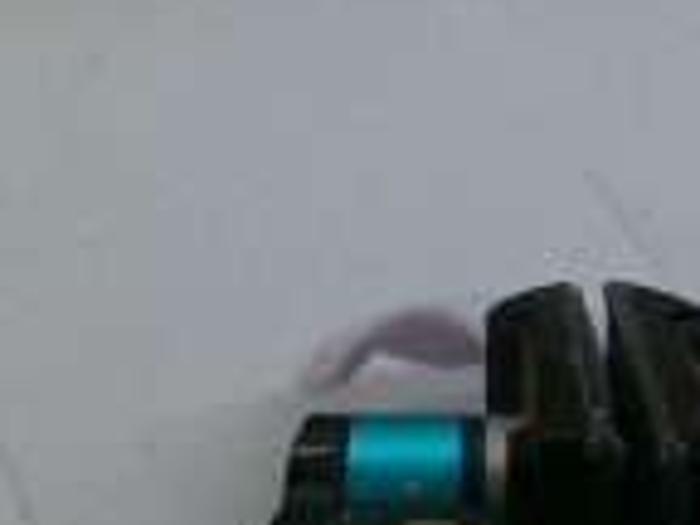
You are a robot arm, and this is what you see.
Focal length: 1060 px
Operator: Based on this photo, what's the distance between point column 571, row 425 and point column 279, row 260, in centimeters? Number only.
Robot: 15.1
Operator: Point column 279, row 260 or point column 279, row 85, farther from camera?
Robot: point column 279, row 85
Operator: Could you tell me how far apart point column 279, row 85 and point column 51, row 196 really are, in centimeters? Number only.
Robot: 6.6
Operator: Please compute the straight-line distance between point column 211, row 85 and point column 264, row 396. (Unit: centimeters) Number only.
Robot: 9.4
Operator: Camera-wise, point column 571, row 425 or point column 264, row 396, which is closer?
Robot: point column 571, row 425
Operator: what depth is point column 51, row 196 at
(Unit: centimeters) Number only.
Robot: 23.3
